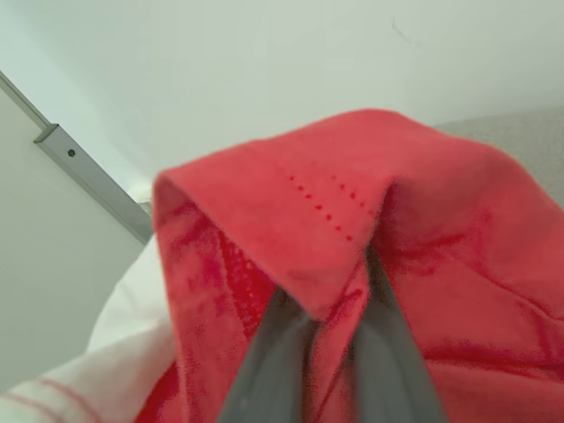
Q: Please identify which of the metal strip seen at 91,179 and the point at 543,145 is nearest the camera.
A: The point at 543,145
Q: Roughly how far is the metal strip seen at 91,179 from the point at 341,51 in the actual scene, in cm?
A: 53.3 cm
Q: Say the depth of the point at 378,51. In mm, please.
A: 517 mm
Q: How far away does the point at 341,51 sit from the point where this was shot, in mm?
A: 535 mm
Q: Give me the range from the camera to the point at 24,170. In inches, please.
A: 28.5 in
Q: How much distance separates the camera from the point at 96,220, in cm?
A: 84.1 cm
